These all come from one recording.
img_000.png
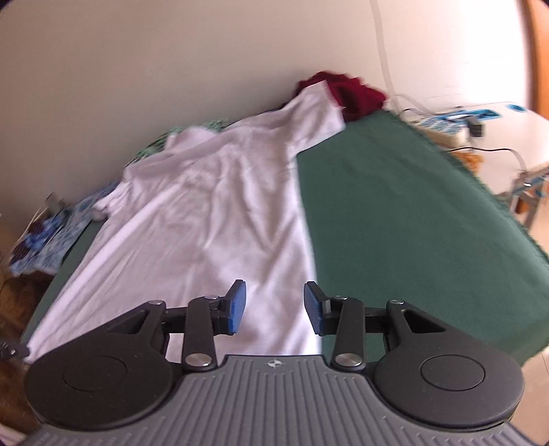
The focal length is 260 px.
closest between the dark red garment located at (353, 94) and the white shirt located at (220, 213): the white shirt
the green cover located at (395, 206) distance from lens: 314 mm
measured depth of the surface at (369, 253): 272 mm
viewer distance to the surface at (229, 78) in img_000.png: 671 mm
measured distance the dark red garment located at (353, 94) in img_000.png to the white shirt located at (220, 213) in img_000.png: 387 mm
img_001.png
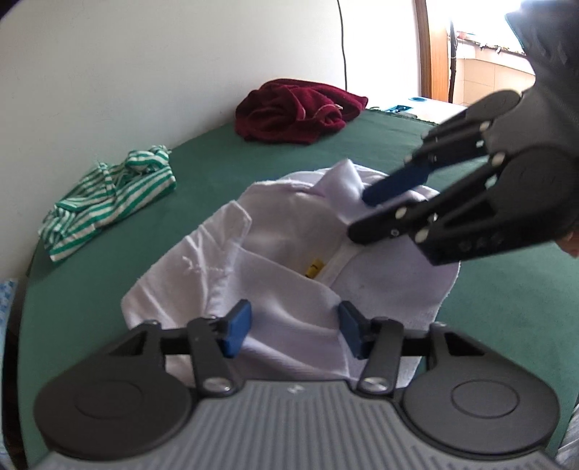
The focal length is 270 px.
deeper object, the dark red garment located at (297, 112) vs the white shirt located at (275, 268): the dark red garment
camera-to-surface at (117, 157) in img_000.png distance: 800 mm
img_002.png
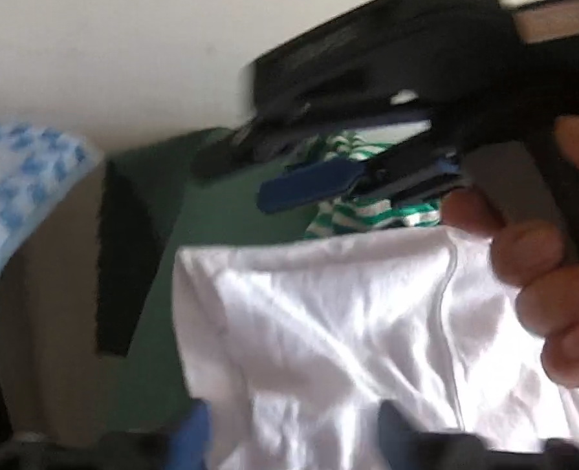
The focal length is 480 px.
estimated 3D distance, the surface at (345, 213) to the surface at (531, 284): 189 mm
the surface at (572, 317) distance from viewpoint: 114 mm
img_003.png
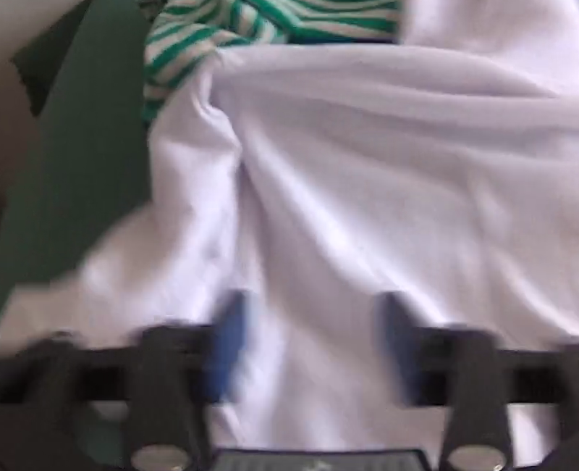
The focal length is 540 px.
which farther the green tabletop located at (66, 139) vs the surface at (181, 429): the green tabletop located at (66, 139)
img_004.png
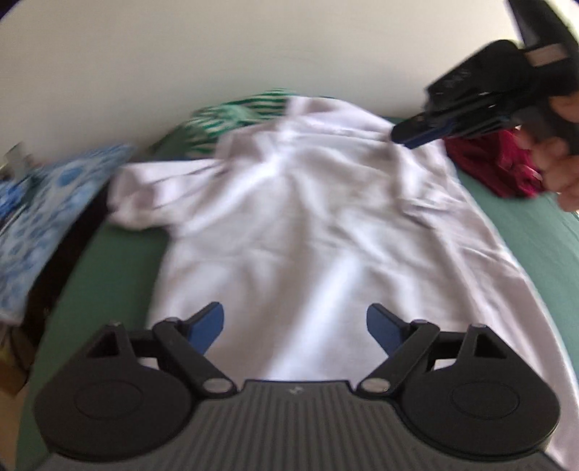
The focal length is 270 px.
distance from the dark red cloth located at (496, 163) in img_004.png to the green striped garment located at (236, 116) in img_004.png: 419 mm
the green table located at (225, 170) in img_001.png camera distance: 408 mm
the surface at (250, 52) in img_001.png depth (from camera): 590 mm
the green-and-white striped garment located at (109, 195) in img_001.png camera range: 357 mm
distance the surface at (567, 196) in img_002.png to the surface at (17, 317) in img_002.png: 729 mm
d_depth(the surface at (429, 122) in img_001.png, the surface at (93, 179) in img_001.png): 103 mm
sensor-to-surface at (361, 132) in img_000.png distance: 498 mm
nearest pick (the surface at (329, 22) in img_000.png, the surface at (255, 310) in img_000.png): the surface at (255, 310) in img_000.png
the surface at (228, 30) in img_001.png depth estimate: 521 mm
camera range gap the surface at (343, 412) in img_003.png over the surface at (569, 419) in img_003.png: 117 mm
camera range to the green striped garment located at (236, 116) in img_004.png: 366 mm
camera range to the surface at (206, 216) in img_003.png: 222 mm
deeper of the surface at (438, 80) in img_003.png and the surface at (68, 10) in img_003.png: the surface at (68, 10) in img_003.png
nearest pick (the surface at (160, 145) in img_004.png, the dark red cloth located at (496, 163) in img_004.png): the dark red cloth located at (496, 163) in img_004.png
